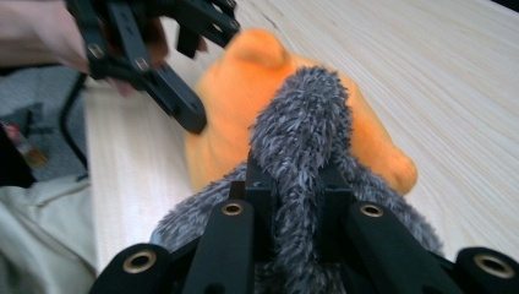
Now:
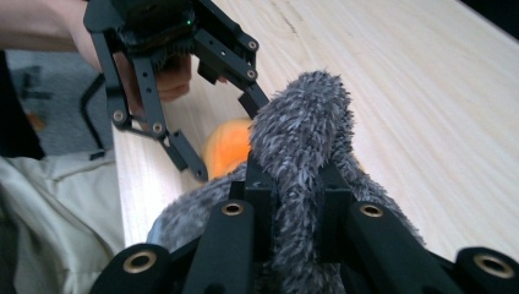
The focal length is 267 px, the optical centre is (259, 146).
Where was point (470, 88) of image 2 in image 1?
[470, 60]
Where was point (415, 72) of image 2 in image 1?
[407, 51]
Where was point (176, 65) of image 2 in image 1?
moved
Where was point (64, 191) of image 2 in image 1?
[47, 217]
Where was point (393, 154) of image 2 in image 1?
[393, 136]
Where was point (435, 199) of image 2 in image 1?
[446, 179]
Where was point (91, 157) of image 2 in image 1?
[77, 179]
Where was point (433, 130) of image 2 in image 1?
[435, 106]
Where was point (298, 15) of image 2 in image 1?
[278, 11]
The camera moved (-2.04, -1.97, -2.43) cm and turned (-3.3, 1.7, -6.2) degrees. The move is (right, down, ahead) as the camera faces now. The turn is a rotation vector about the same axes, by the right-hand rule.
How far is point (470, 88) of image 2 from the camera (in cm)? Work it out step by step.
Match in image 1: (470, 60)
Lens distortion: small
Corrected for the turn = (470, 60) rotated by (3.3, -1.7, 6.2) degrees = (470, 68)
Shift in y = 68 - 88 = -20 px
Pixels from centre = 68 - 146 = -78 px
Depth = (focal length × move down - pixels from centre × move ahead) / shift = (267 × (-1.97) - (-78) × (-2.43)) / (-20) = (-525.99 - 189.54) / (-20) = -715.53 / (-20) = 35.8 cm
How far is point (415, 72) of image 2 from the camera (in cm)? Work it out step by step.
Match in image 1: (407, 51)
Lens distortion: small
Corrected for the turn = (407, 51) rotated by (3.3, -1.7, 6.2) degrees = (410, 51)
Shift in y = 51 - 72 = -21 px
Pixels from centre = 51 - 146 = -95 px
Depth = (focal length × move down - pixels from centre × move ahead) / shift = (267 × (-1.97) - (-95) × (-2.43)) / (-21) = (-525.99 - 230.85) / (-21) = -756.84 / (-21) = 36.0 cm
